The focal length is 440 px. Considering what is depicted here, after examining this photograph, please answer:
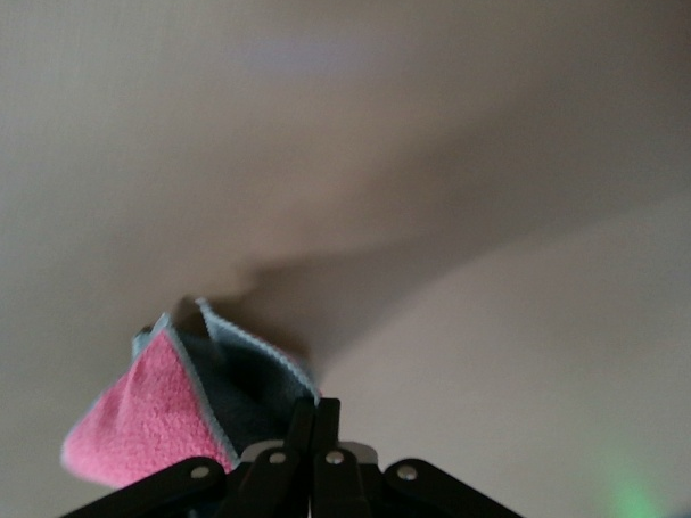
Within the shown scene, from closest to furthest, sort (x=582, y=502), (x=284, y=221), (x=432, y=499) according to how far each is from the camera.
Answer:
(x=432, y=499)
(x=284, y=221)
(x=582, y=502)

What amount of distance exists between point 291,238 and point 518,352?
150 mm

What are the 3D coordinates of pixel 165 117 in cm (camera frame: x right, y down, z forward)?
(-7.1, -5.6, 17.4)

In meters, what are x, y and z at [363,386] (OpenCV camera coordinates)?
(0.011, 0.079, 0.270)

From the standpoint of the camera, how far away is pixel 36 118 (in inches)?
6.79

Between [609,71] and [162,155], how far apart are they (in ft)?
0.59

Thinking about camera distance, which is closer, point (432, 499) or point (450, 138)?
point (432, 499)

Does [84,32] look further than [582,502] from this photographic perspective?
No

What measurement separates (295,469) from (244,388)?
9.9 cm

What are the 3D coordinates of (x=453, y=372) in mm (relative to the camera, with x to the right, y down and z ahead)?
(65, 69, 264)

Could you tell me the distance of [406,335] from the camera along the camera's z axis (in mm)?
245

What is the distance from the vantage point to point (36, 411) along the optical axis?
276 mm

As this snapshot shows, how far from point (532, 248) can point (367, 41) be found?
0.12 metres

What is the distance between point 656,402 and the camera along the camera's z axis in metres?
0.29

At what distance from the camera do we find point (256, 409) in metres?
0.20

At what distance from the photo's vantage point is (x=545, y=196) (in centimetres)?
19.7

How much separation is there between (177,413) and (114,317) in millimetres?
78

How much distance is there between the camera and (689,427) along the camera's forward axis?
305 mm

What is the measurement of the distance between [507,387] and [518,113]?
17.4 centimetres

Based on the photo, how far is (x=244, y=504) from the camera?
3.60 inches

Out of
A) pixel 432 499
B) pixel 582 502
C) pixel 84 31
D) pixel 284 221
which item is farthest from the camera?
pixel 582 502

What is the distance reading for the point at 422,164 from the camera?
187 millimetres

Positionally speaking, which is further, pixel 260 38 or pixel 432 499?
pixel 260 38
